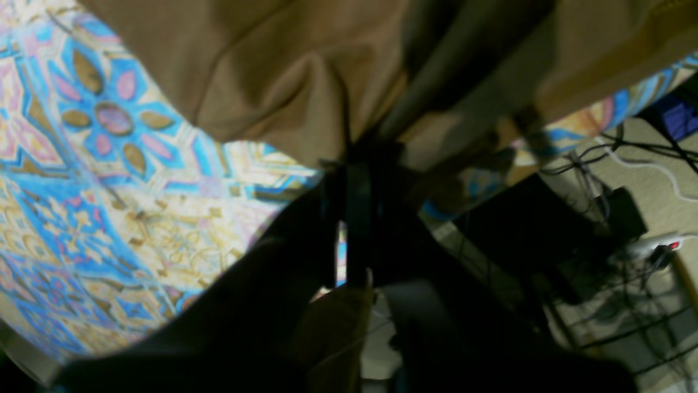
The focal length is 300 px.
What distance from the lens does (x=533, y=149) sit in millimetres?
118

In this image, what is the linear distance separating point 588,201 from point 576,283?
0.349 metres

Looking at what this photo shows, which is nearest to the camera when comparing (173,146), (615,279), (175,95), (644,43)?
(644,43)

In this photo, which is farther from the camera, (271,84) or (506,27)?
(271,84)

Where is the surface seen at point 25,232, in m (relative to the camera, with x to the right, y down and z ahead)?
(-0.264, 0.027, 0.233)

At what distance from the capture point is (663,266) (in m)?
0.980

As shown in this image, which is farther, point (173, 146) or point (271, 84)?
point (173, 146)

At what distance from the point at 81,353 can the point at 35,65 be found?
39.6 cm

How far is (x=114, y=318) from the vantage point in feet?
0.937

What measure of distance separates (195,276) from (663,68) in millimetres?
271

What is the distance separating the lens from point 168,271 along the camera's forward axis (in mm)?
222

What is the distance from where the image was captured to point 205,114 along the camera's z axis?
12.8 centimetres

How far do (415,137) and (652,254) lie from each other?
1.309 metres

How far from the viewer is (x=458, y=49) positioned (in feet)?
0.324

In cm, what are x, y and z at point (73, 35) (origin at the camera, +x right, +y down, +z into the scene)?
(-12.4, -7.2, 12.8)

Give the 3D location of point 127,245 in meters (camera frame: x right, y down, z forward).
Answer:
(-0.164, 0.034, 0.212)

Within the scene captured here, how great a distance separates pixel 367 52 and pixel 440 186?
0.204ft

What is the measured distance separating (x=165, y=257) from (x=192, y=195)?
0.240 ft

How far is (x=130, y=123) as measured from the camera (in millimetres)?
150

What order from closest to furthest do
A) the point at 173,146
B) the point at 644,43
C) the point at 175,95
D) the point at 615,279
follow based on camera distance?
the point at 644,43 < the point at 175,95 < the point at 173,146 < the point at 615,279

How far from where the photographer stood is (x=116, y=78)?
137 millimetres

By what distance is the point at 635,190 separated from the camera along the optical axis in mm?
890
